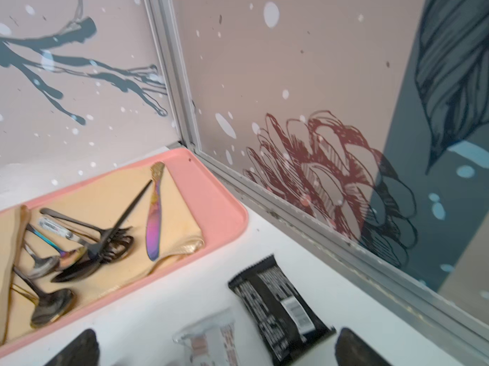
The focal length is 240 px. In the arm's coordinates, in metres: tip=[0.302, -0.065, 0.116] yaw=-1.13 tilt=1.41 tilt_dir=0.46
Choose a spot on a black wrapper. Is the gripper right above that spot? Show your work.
Black wrapper: at (280, 314)
Going straight down, the gripper lands: below the picture
Offset right in the picture ≈ 0.043 m
Offset up in the picture ≈ 0.063 m
Picture right, in the arm's axes = (cos(yaw), sin(yaw)) = (cos(-1.13), sin(-1.13)) = (0.427, -0.904)
Picture up, in the arm's axes = (-sin(yaw), cos(yaw)) = (0.904, 0.427)
Move = offset right × picture right + offset up × picture up = 0.043 × (0.427, -0.904) + 0.063 × (0.904, 0.427) = (0.075, -0.012) m
Target = tip + move = (0.302, -0.065) + (0.075, -0.012) = (0.377, -0.077) m
Length of the move = √(0.075² + (-0.012)²) = 0.076 m
Lined up (within 0.02 m)? 0.076 ≥ 0.02, so no
